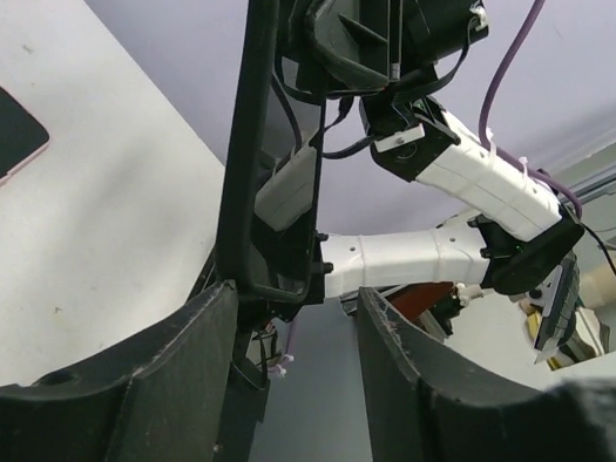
Prompt: What's the range from the camera to the surface at (242,206)? (in inches) Roughly is fine.
Response: Roughly 5 inches.

Prompt: Which is further off, the surface at (258,172) or the surface at (277,278)?
Response: The surface at (277,278).

Prompt: Depth ordering question: the surface at (526,365) in front of the surface at (588,181) relative to the camera? (yes/no)
Response: No.

Prompt: Order the surface at (312,49) and the surface at (290,348) by distance to the camera: which is closest?
Response: The surface at (312,49).

Prompt: Using depth, how far is the surface at (277,278) from the surface at (312,49)? (in inches) Roughly is fine.
Response: Roughly 4 inches.

